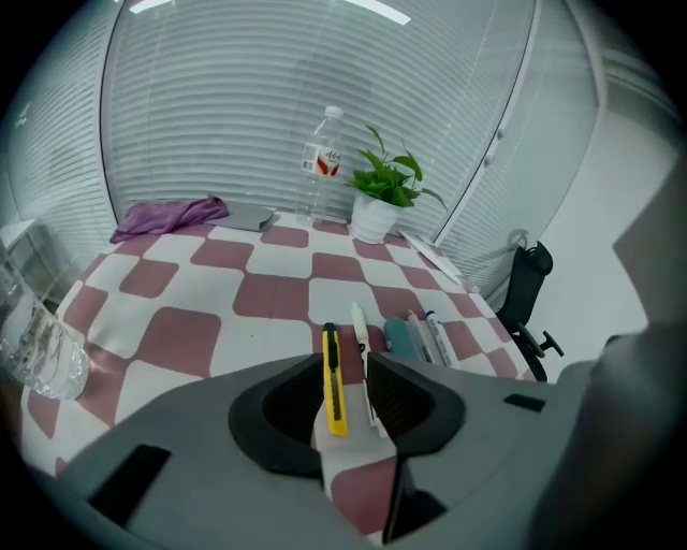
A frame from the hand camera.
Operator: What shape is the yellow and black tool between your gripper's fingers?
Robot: It is long, thin and straight, like a narrow bar.
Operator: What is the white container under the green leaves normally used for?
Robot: It is a pot, normally used for holding a growing plant.
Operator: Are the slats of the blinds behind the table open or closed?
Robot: The slats of the blinds look closed.
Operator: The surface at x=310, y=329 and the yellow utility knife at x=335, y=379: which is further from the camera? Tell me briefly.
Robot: The surface at x=310, y=329 is the farther one.
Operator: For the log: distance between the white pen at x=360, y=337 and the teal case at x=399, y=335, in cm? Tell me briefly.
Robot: I get 4.6 cm.
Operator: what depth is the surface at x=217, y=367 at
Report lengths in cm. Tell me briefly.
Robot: That's 10.7 cm.
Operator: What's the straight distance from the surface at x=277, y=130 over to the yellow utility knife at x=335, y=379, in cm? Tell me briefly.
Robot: Straight line: 45.4 cm.
